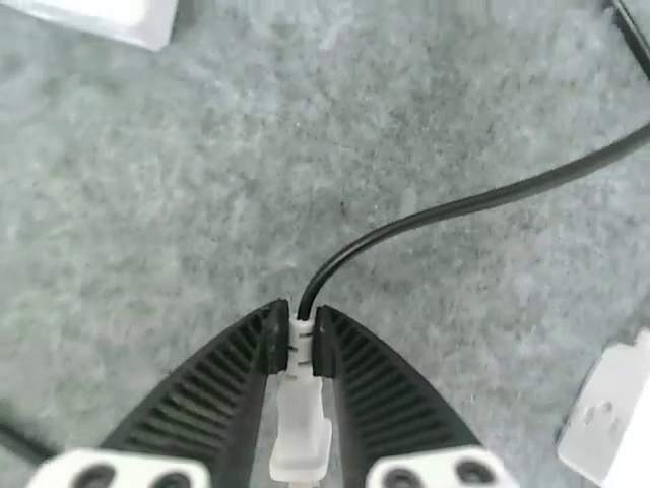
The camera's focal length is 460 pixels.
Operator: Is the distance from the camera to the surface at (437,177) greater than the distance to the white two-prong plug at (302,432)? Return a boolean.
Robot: true
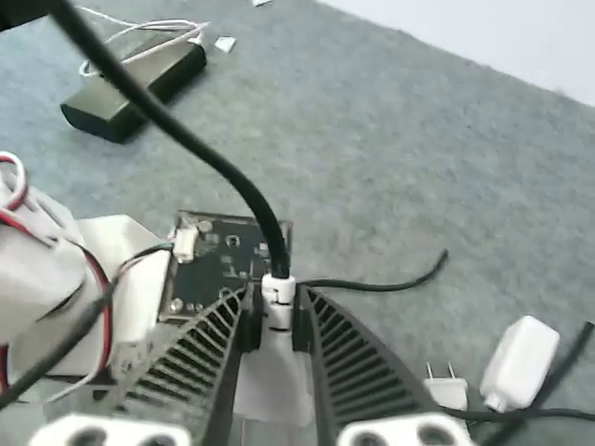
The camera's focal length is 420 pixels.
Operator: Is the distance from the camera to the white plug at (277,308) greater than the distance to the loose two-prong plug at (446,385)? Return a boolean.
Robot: false
